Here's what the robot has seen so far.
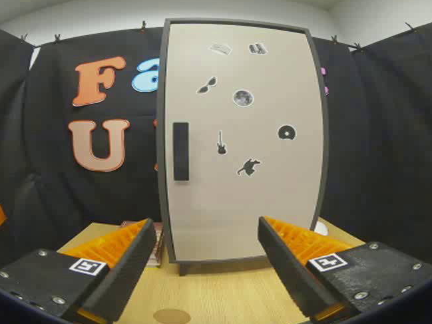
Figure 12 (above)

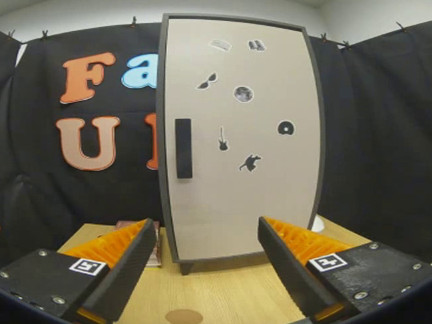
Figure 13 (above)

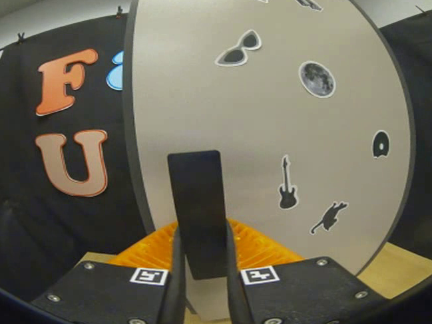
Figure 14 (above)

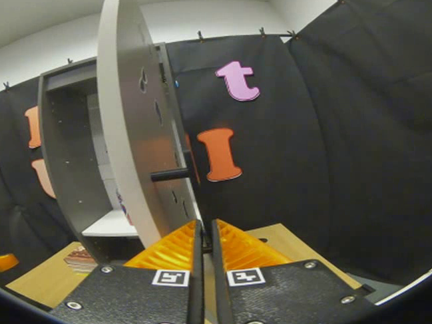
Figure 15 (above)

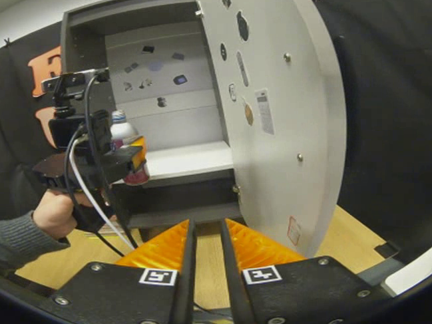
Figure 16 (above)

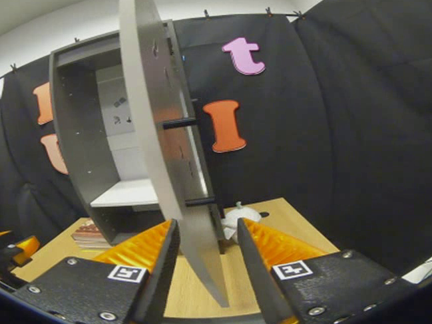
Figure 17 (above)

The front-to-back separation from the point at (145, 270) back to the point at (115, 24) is sixty-six centimetres.
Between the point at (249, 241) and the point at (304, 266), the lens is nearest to the point at (304, 266).
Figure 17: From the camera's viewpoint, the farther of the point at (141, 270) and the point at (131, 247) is the point at (131, 247).
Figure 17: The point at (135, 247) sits ten centimetres from the camera.
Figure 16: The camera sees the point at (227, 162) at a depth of fifty-six centimetres.
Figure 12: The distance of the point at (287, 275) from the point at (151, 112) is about ninety-three centimetres.
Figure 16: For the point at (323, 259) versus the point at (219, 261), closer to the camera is the point at (323, 259).
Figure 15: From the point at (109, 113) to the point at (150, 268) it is ten centimetres.
